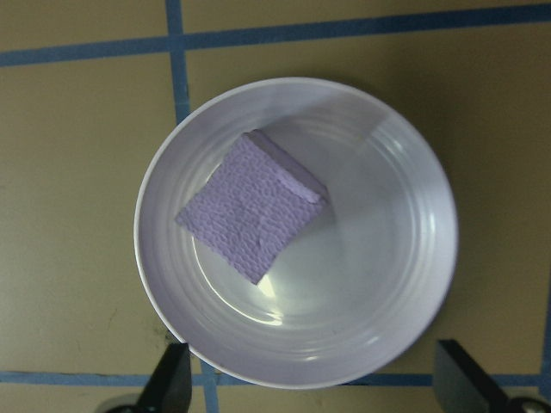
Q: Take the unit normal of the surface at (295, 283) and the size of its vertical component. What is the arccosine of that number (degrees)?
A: 1°.
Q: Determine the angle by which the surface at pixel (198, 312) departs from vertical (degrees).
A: 55°.
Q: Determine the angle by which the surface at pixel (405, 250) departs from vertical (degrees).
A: 67°.
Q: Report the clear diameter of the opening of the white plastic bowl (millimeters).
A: 191 millimeters.
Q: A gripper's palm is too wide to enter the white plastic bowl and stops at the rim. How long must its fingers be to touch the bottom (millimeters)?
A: 25 millimeters.
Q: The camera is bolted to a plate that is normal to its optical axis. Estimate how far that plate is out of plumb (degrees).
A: 77°.
